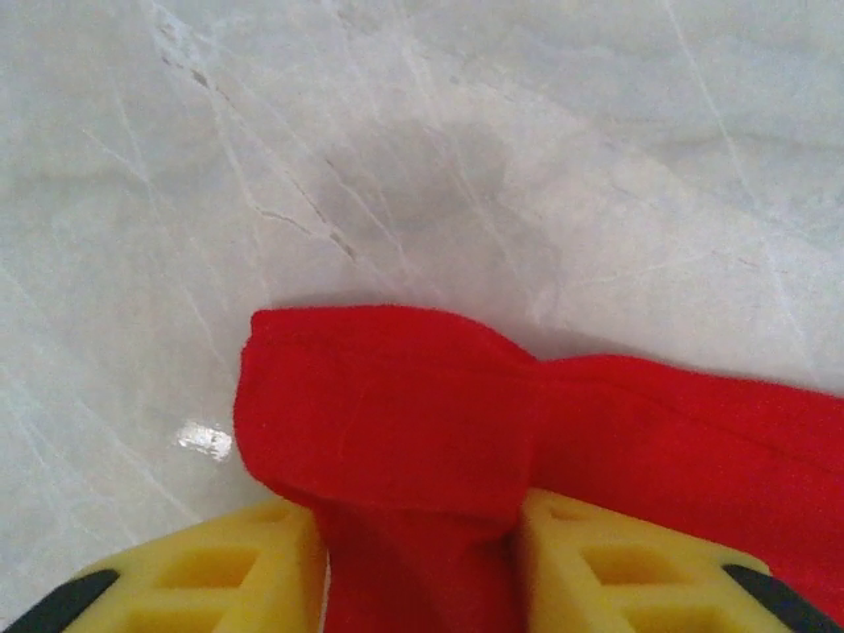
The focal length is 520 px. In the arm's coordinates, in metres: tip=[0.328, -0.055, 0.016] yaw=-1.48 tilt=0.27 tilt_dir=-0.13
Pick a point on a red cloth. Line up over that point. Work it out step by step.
Red cloth: at (405, 422)
Going straight down, the gripper lands at: (418, 514)
Error right in the image ≈ -0.003 m
Error up in the image ≈ 0.022 m
Image right, in the arm's axes = (cos(yaw), sin(yaw)) = (cos(-1.48), sin(-1.48)) = (0.091, -0.996)
Image up, in the arm's axes = (-sin(yaw), cos(yaw)) = (0.996, 0.091)
Move = error right × image right + error up × image up = -0.003 × (0.091, -0.996) + 0.022 × (0.996, 0.091) = (0.022, 0.005) m
Goal = tip + move = (0.328, -0.055) + (0.022, 0.005) = (0.350, -0.050) m
Distance to move = √(0.022² + 0.005²) = 0.023 m
Lined up to begin with (within 0.02 m)? 0.023 ≥ 0.02, so no
